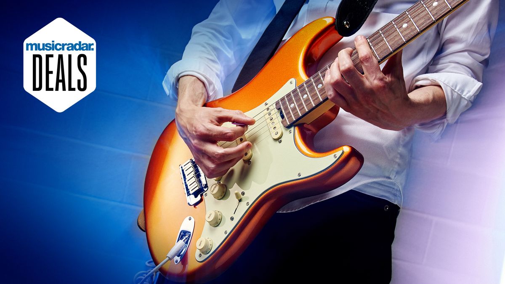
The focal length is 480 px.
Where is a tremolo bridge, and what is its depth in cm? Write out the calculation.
Pixel: (192, 181)
Endpoints: (189, 160), (197, 203)
Apparent size = sqrt((197 - 189)**2 + (203 - 160)**2) = 44 px
Real size ~ 6.8 cm
Depth = focal length * real size / apparent size = 480 * 6.8 / 44 = 74.2 cm
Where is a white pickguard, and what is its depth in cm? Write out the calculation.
Pixel: (259, 173)
Endpoints: (196, 258), (294, 80)
Apparent size = sqrt((294 - 196)**2 + (258 - 80)**2) = 203 px
Real size ~ 28.1 cm
Depth = focal length * real size / apparent size = 480 * 28.1 / 203 = 66.4 cm
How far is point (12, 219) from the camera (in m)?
0.77
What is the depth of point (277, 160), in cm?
65.4
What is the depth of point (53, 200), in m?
0.78
